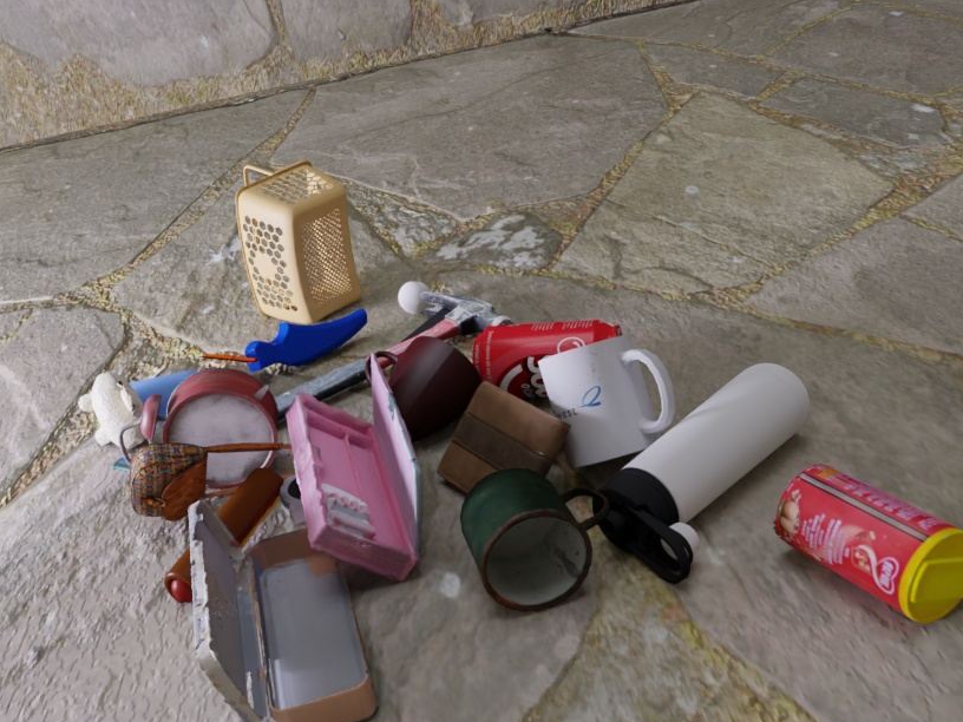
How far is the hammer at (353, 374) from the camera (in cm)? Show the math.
Edge pixels: (278, 413), (508, 316)
Actual span across the line of sight ≈ 27.9 cm
Span in pixels = √((508 - 278)² + (413 - 316)²) = 250 px
Focal length ≈ 1080 px
Distance from the camera = focal length × actual span / span in pixels = 1080 × 27.9 / 250 = 120.5 cm
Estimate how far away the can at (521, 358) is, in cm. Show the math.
Edge pixels: (473, 341), (621, 333)
Actual span across the line of sight ≈ 14.8 cm
Span in pixels = √((621 - 473)² + (341 - 333)²) = 148 px
Distance from the camera = focal length × actual span / span in pixels = 1080 × 14.8 / 148 = 108.0 cm
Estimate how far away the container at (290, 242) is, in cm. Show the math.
Edge pixels: (300, 161), (299, 324)
Actual span across the line of sight ≈ 21.2 cm
Span in pixels = √((300 - 299)² + (324 - 161)²) = 163 px
Distance from the camera = focal length × actual span / span in pixels = 1080 × 21.2 / 163 = 140.5 cm
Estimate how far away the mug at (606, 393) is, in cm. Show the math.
Edge pixels: (553, 411), (670, 377)
Actual span across the line of sight ≈ 10.4 cm
Span in pixels = √((670 - 553)² + (411 - 377)²) = 122 px
Distance from the camera = focal length × actual span / span in pixels = 1080 × 10.4 / 122 = 92.1 cm
